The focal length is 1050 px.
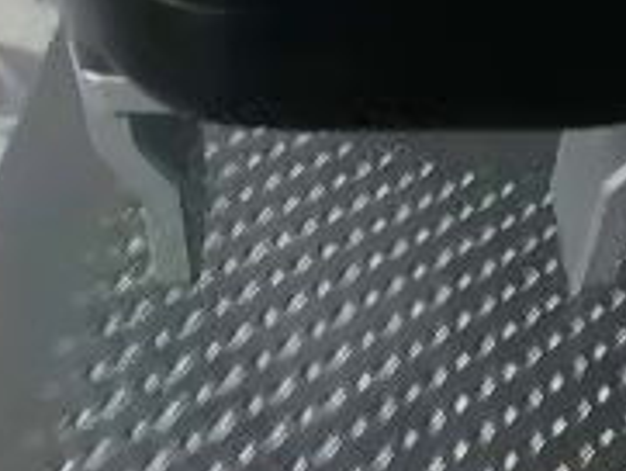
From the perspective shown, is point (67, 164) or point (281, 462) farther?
point (67, 164)

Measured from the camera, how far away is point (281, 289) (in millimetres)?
427

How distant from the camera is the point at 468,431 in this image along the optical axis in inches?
15.98

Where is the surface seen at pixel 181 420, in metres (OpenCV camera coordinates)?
(-0.048, 0.067, 0.382)

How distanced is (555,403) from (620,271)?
82 millimetres

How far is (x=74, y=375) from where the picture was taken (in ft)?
1.260

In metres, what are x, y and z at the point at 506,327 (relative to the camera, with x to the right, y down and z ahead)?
(0.081, 0.038, 0.443)

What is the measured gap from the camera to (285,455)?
383 millimetres

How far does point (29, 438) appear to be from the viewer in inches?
14.42

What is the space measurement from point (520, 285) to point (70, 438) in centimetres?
20.1

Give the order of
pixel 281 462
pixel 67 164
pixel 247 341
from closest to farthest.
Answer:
pixel 281 462 → pixel 247 341 → pixel 67 164

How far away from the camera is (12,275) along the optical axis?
40.4 centimetres

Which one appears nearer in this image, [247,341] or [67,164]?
[247,341]

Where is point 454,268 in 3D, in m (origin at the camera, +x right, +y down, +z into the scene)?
(0.061, 0.014, 0.454)

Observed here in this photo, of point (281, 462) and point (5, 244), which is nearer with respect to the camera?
point (281, 462)

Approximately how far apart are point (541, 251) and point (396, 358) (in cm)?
9.5

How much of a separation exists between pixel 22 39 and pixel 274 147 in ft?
0.456

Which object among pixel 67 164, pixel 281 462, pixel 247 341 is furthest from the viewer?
pixel 67 164

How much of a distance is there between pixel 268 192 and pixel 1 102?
5.17 inches

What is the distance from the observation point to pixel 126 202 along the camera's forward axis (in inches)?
17.21

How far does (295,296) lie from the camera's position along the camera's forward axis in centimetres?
42.7

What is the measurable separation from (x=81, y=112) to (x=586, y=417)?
0.249 metres

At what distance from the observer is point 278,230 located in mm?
445
